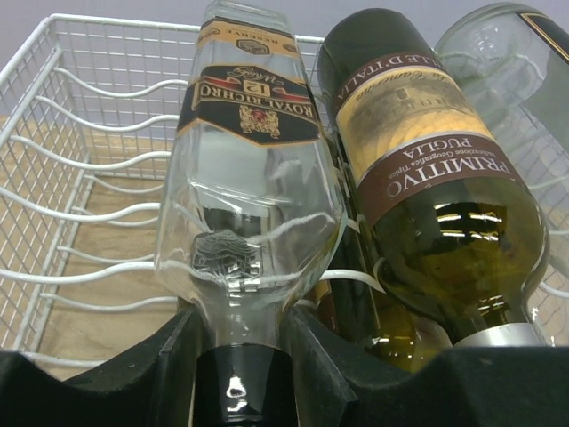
Please estimate how far the bottle at (452, 224) lies ahead of the gripper tips along its pointing axis.

around 3 cm

Could you tell me how far to the left or right the bottle at (452, 224) is from the fingers?

right: 8 cm

